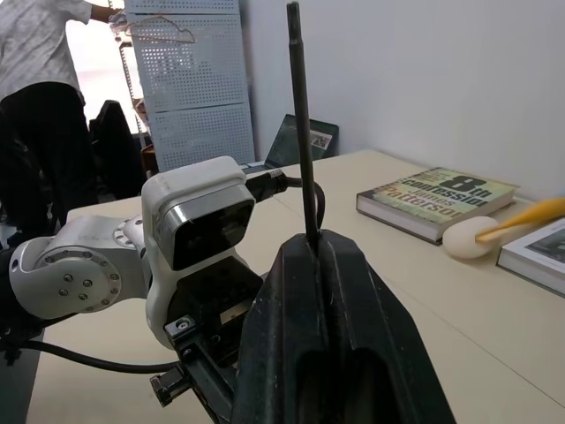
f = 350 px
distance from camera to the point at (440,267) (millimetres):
474
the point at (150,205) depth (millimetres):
149
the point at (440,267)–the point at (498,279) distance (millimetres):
69
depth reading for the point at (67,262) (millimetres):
211
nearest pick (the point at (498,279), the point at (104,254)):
point at (104,254)
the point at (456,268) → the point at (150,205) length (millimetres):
445
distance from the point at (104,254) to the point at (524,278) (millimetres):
484
